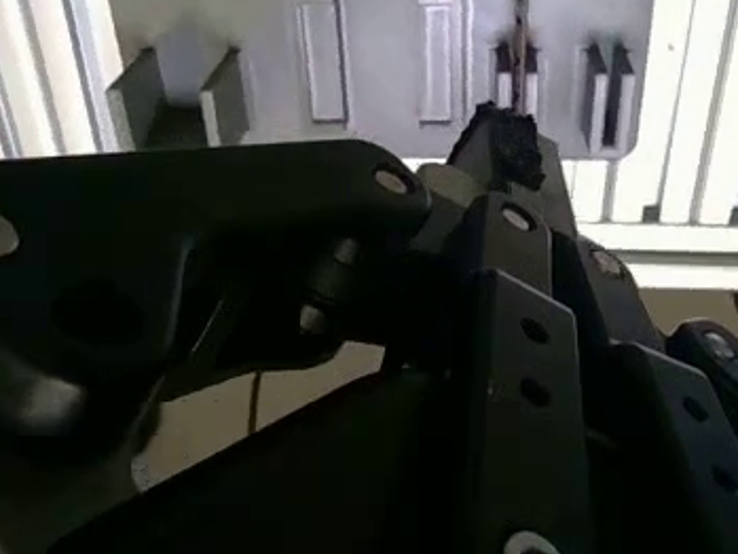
hey which is further back, the point at (45, 282) or the point at (690, 17)
=> point at (690, 17)
hey which is further back, the point at (362, 536) or the point at (576, 111)
=> point at (576, 111)
hey which is further back, the point at (648, 121) or the point at (483, 138)
=> point at (648, 121)
Where along the depth axis is the point at (726, 15), counting from the camera, in centimeters?
=> 30.2
How distant is the point at (726, 15) from the point at (45, 282), in centimeters?
=> 29.9
Next, the distance between the point at (576, 111) and the point at (483, 138). (Unit: centimeters)
=> 19.0
